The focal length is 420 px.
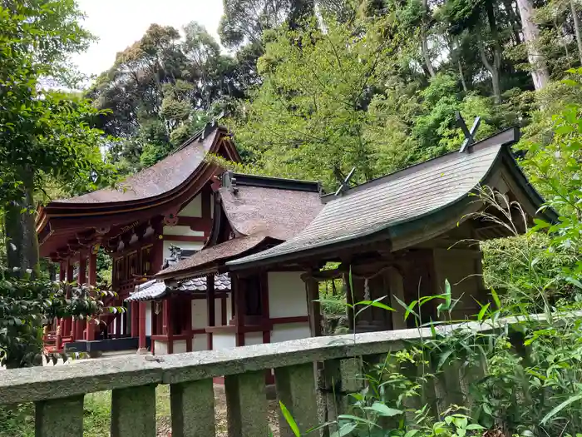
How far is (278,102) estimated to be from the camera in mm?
15609

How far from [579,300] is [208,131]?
13.9 metres

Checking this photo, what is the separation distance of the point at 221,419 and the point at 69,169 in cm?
397

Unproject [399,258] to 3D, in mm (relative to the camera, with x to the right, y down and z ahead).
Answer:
(1247, 459, 4816)

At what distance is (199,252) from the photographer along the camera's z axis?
8.94 metres

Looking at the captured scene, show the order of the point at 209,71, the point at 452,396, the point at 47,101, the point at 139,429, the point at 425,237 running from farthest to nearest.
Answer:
1. the point at 209,71
2. the point at 425,237
3. the point at 47,101
4. the point at 452,396
5. the point at 139,429

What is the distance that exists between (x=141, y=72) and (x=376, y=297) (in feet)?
129

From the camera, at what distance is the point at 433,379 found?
1.80m

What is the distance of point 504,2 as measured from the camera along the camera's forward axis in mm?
23234

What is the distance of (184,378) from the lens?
1.30m

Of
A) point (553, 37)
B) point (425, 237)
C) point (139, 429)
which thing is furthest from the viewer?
point (553, 37)

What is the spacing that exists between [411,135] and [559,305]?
62.9 ft

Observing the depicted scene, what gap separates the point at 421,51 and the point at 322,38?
14.3 metres

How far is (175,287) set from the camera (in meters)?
9.31

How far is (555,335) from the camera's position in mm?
1577

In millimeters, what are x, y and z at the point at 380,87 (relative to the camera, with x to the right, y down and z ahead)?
(5060, -7389, 23719)

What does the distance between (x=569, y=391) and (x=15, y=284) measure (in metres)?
3.25

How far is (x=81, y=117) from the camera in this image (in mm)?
3887

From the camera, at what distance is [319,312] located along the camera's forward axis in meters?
6.09

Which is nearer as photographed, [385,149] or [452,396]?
[452,396]

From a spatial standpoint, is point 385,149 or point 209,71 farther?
point 209,71

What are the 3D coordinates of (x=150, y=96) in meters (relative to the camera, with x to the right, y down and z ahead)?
(-12.95, -11.22, 38.72)

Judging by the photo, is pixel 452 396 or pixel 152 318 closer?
pixel 452 396
